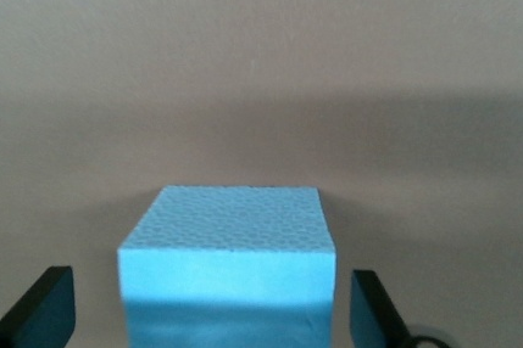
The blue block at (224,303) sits 34 millimetres from the gripper's fingertips.
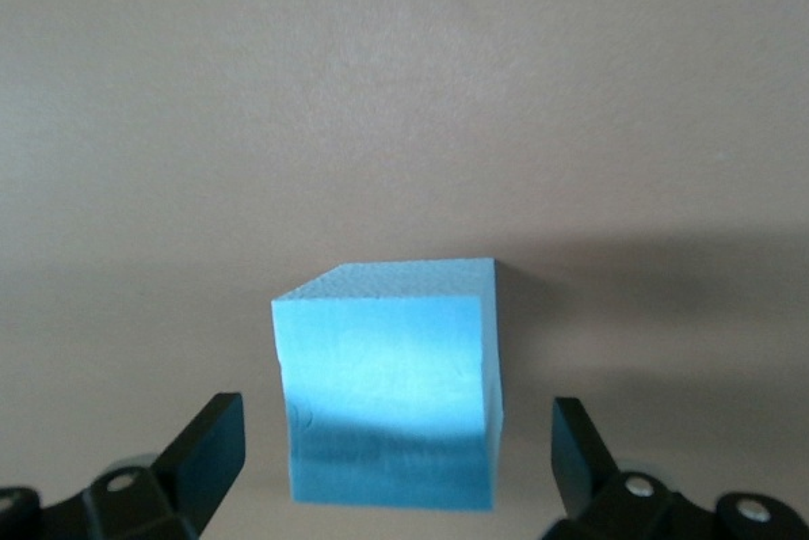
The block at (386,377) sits 36 millimetres from the gripper's fingertips.
